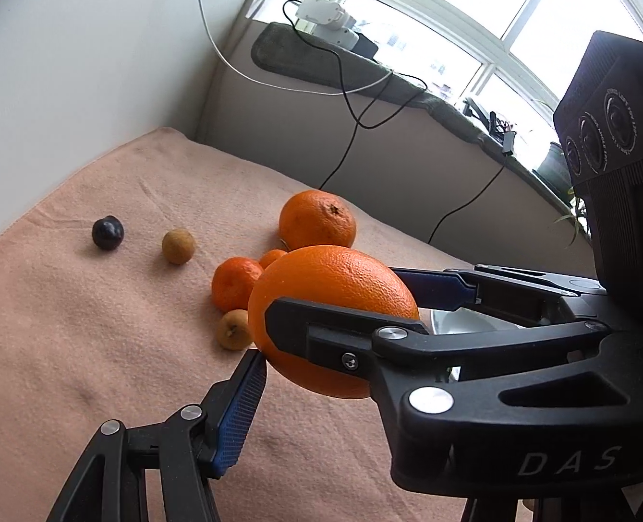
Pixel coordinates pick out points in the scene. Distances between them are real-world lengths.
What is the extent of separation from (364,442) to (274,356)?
10.8cm

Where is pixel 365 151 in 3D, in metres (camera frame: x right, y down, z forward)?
(0.073, -0.190, 0.480)

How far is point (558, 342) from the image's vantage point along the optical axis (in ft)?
0.17

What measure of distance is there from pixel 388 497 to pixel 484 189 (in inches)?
21.14

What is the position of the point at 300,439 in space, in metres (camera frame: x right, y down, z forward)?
(-0.014, 0.105, 0.151)

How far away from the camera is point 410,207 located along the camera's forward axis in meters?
0.53

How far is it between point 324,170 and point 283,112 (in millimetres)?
127

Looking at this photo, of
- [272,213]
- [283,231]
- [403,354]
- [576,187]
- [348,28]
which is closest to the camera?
[403,354]

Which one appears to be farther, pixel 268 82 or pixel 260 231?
pixel 268 82

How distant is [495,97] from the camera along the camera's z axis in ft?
3.31

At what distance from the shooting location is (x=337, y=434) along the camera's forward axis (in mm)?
162

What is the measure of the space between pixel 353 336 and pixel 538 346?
4.9 centimetres

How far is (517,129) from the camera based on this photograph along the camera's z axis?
40.52 inches

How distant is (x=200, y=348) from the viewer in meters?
0.17

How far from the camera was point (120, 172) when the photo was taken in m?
0.25

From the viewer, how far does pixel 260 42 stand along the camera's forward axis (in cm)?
37.9

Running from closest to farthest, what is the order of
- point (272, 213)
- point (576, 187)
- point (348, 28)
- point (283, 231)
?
point (576, 187), point (283, 231), point (272, 213), point (348, 28)

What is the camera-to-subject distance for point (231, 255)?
9.50 inches

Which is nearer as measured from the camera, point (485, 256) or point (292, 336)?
point (292, 336)

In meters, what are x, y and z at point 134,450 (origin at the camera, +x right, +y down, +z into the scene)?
(-0.054, 0.052, 0.057)

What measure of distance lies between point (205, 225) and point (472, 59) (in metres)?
1.32

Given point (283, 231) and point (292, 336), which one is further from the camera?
point (283, 231)

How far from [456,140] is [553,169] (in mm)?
329
